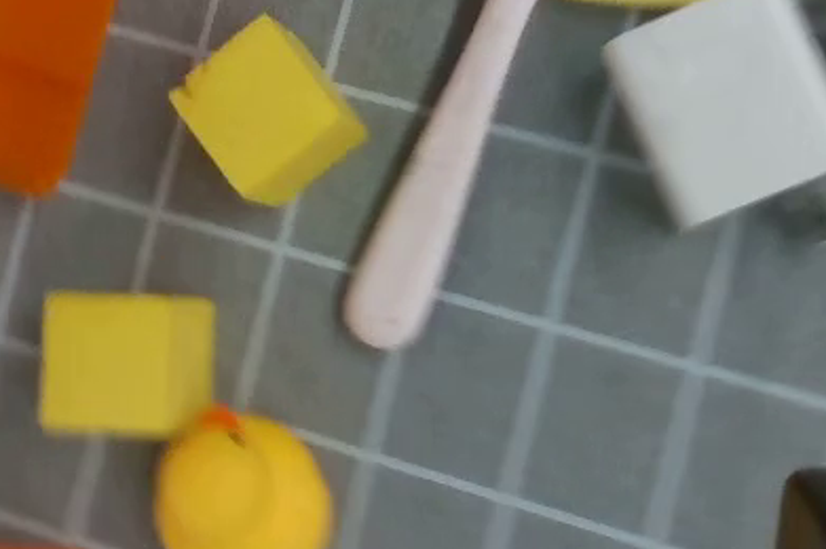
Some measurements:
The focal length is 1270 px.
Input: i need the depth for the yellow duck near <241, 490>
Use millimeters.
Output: It's roughly 330 millimeters from the lens.
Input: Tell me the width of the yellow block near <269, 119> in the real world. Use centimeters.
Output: 3.7 centimeters, roughly.
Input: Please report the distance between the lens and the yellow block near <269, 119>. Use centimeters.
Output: Somewhere near 33.9 centimeters.
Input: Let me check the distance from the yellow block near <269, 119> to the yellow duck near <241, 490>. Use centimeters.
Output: approx 9.8 centimeters
